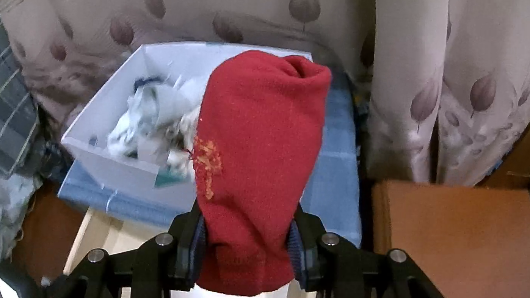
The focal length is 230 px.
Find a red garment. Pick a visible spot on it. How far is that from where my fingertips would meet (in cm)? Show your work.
Where the fingertips would meet: pixel (247, 199), depth: about 12.9 cm
Red garment: pixel (257, 144), depth: about 8.4 cm
Ahead = object depth - fingertip depth = 8.4 - 12.9 = -4.5 cm
Right of the fingertips: about 0.3 cm
Down from the fingertips: about -3.3 cm
Straight-line distance = sqrt(ahead^2 + right^2 + down^2) = sqrt((-4.5)^2 + 0.3^2 + (-3.3)^2) = 5.6 cm
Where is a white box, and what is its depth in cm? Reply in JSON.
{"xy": [185, 60], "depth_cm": 39.1}
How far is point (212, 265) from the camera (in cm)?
9.7
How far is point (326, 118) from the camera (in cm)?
40.6
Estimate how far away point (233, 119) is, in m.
0.08
